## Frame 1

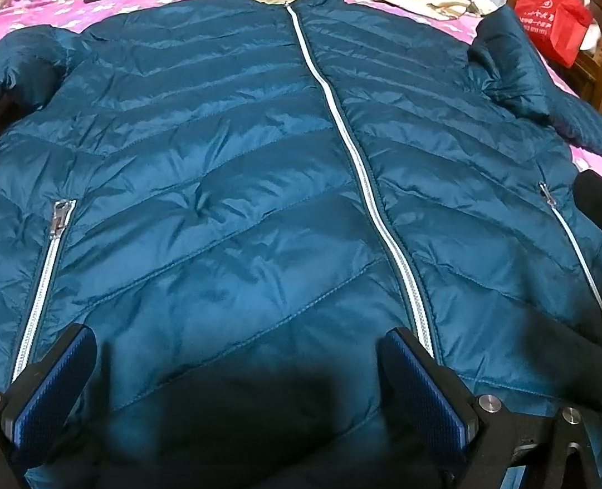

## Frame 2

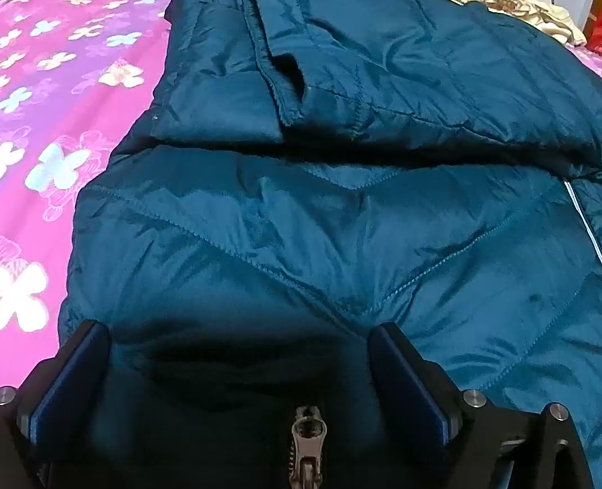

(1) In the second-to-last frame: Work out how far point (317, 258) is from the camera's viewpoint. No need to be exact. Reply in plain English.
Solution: It's roughly 15 cm from the lens.
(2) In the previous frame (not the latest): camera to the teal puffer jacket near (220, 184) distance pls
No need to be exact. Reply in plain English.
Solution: Estimated at 18 cm.
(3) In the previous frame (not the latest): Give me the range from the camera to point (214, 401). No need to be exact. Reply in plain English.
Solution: About 11 cm.
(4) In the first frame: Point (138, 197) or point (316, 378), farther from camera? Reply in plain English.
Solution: That would be point (138, 197).
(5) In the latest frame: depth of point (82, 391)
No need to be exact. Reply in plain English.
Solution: Somewhere near 8 cm.
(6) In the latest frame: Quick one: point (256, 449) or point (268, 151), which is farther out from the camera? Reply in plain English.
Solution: I think point (268, 151).
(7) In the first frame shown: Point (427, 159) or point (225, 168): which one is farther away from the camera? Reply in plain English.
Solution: Point (427, 159) is further away.
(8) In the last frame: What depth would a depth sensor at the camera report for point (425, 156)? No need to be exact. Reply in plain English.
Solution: The camera is 15 cm from point (425, 156).
